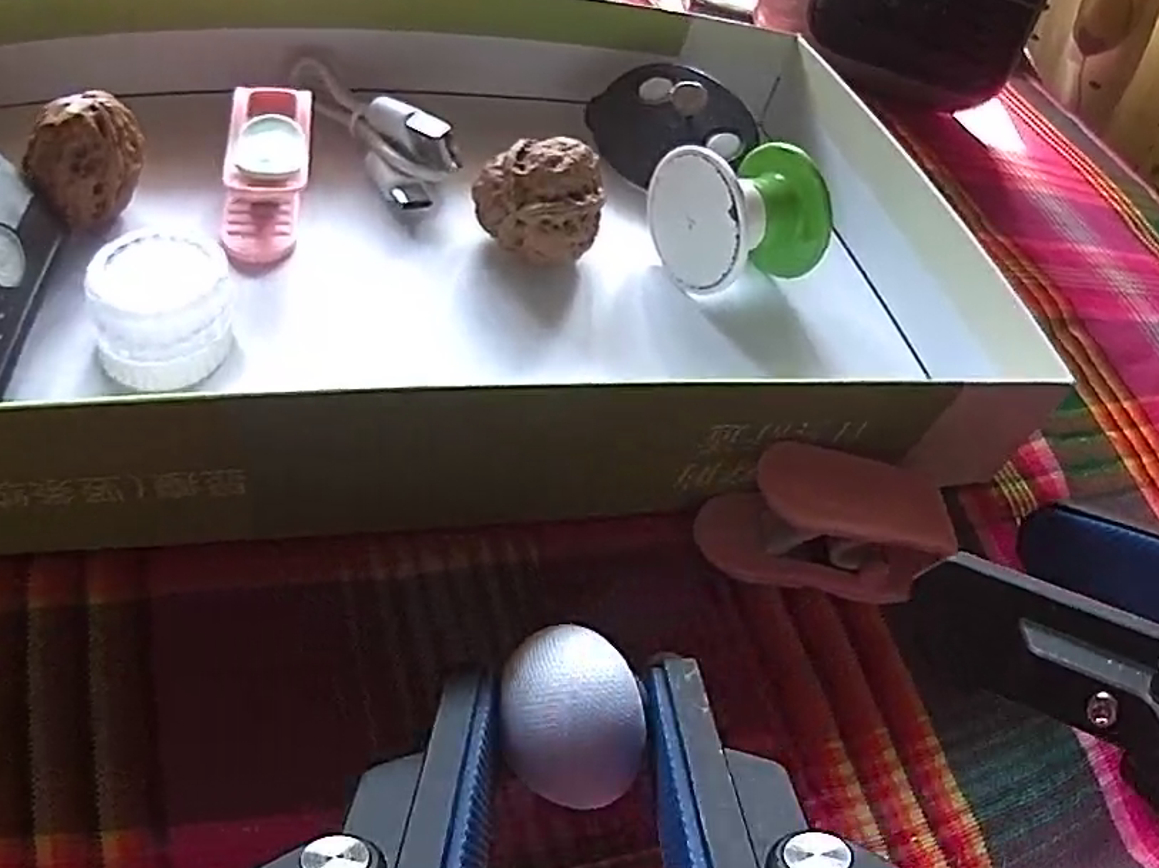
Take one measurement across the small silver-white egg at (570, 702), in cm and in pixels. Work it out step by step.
Actual span ~ 2.5 cm
Edge pixels: (560, 624), (584, 811)
Span in pixels = sqrt((584 - 560)**2 + (811 - 624)**2) = 189 px
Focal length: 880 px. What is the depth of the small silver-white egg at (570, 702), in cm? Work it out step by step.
Distance from the camera = focal length * actual span / span in pixels = 880 * 2.5 / 189 = 11.6 cm
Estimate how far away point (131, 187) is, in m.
0.17
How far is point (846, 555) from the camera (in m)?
0.15
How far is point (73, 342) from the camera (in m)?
0.15
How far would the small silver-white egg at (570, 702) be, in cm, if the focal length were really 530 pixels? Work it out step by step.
Distance from the camera = focal length * actual span / span in pixels = 530 * 2.5 / 189 = 7.0 cm
